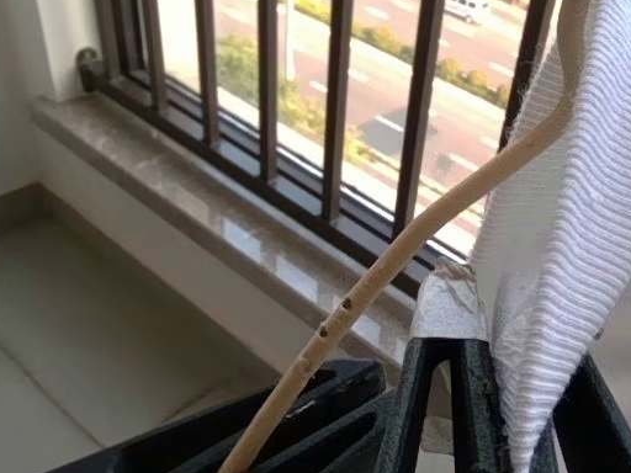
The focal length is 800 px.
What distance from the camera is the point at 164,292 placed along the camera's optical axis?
60.56 inches

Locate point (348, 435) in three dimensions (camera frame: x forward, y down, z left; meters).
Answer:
(0.183, 0.046, -0.008)

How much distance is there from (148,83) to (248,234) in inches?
16.27

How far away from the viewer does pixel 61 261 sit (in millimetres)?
1644

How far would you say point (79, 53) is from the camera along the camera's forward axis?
153.8cm

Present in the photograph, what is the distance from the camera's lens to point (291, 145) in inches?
52.03

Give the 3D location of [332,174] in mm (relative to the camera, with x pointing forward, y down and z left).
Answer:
(1209, -90, -30)

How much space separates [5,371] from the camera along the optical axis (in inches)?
55.45

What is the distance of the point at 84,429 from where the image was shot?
1.304 metres

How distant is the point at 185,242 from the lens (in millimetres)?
1377

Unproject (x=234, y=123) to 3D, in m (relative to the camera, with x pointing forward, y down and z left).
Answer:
(1.391, -0.185, 0.127)

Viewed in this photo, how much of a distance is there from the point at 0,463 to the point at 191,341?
1.205 feet

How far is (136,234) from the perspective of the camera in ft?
4.951

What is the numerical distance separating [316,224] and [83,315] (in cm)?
54.1

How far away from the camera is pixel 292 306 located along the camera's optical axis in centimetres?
116.5
